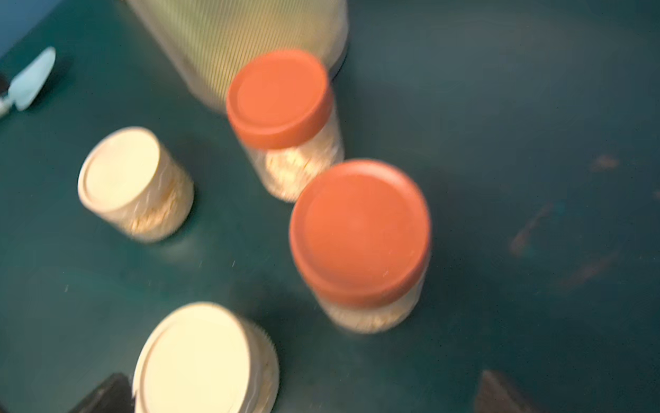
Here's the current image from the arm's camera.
The surface at (39, 235) lies at a distance from the surface at (298, 369) of about 33.2 centimetres.
Between the surface at (604, 397) and the surface at (516, 133), the distance is 20.5 centimetres.
Along the camera's viewing axis, the surface at (298, 369) is 28.7 centimetres out.
The range from the camera to the surface at (28, 392) is 30.2 centimetres.
Given the surface at (604, 397) and the surface at (39, 235), the farther one from the lens is the surface at (39, 235).
In this image, the depth of the surface at (516, 133) is roughly 35.4 centimetres.
The distance from the camera to the surface at (20, 182) is 41.7 centimetres.
The depth of the surface at (372, 152) is 36.7 centimetres.
